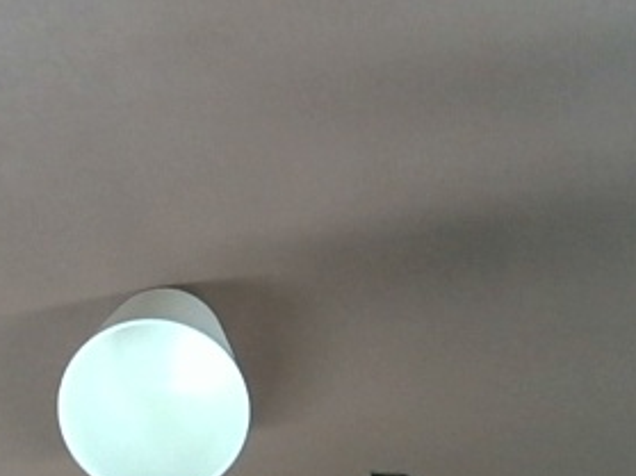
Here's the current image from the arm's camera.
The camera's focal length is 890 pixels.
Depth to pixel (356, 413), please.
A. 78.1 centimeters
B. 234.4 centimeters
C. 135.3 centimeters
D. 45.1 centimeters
D
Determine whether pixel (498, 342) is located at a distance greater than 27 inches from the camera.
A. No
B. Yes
A
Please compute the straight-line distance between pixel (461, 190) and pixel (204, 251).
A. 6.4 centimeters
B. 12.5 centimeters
B
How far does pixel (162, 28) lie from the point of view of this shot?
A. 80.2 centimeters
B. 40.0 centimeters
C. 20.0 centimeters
B
